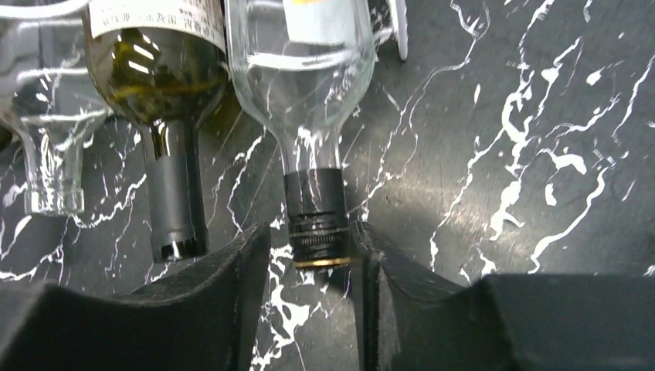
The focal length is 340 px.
end effector tip to the wine bottle seen at (301, 69) distance ... 2.9 inches
